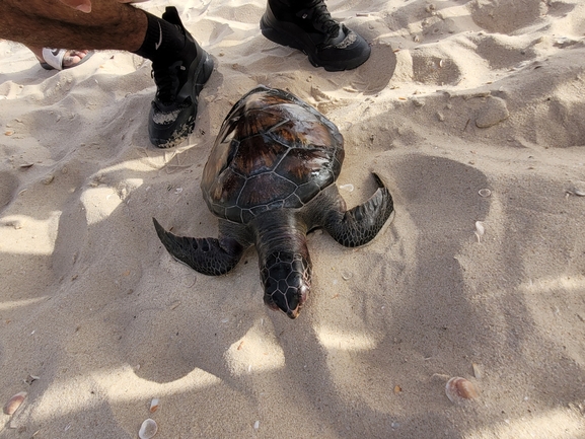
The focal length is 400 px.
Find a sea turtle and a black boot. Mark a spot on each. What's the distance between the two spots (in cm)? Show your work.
Sea turtle: at (277, 196), depth ≈ 69.1 cm
Black boot: at (174, 79), depth ≈ 98.6 cm
Offset across the image ≈ 40.0 cm
Depth offset = 98.6 - 69.1 = 29.5 cm
Straight-line distance = √(offset across the image² + depth offset²) = √(40.0² + 29.5²) = 49.7 cm
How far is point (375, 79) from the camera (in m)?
1.02
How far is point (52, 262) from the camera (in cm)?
80.5
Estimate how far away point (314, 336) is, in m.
0.59
